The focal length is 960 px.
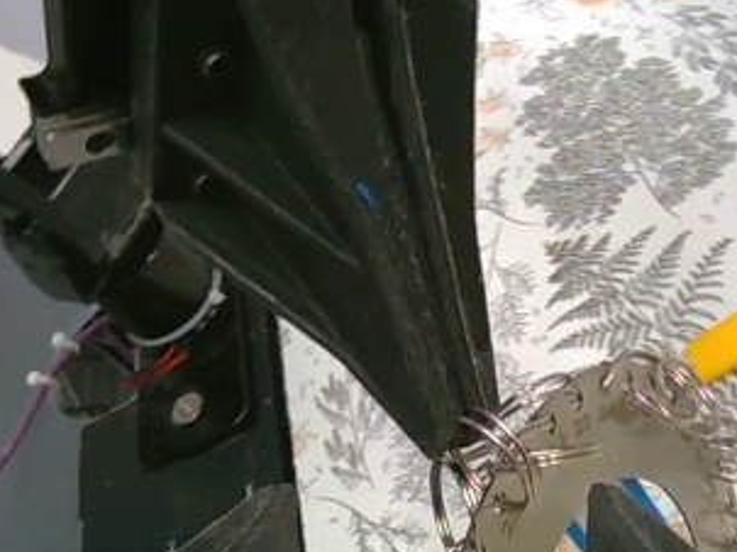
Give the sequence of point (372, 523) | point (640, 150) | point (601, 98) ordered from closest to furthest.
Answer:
point (372, 523)
point (640, 150)
point (601, 98)

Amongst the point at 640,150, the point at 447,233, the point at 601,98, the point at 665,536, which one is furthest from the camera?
the point at 601,98

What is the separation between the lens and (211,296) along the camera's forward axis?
1.773 ft

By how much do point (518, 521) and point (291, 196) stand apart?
72mm

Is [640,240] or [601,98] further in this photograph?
[601,98]

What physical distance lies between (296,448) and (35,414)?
0.681ft

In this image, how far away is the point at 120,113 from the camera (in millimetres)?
197

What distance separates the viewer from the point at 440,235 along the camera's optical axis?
167 millimetres

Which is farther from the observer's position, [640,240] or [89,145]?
[640,240]

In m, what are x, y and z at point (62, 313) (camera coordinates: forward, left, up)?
(0.642, 0.198, -0.026)

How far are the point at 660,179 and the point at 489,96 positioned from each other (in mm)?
137

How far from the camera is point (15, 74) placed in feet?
1.513

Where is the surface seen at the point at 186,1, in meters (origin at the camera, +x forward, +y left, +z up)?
(0.166, 0.029, 0.045)

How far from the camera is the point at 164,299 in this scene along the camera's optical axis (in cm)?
52.6

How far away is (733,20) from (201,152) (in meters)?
0.401

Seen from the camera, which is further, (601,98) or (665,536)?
(601,98)

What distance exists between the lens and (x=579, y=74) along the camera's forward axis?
533 mm

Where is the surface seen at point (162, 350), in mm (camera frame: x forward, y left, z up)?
(546, 114, -43)

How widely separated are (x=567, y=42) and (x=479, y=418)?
424mm

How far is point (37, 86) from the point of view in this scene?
19.5 cm

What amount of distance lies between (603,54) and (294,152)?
39.6cm

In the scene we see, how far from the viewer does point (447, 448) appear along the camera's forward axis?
173mm

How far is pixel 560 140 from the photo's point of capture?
50.7cm
